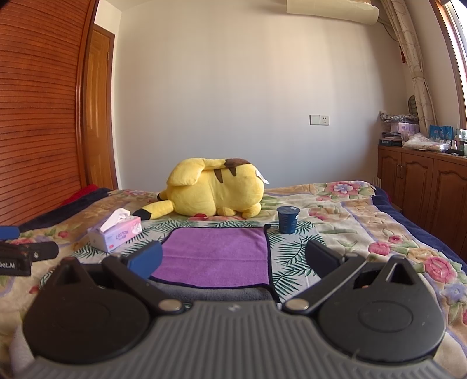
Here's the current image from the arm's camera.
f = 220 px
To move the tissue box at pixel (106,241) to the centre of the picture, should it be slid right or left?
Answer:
Right.
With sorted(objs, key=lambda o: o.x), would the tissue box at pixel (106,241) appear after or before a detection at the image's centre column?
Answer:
Before.
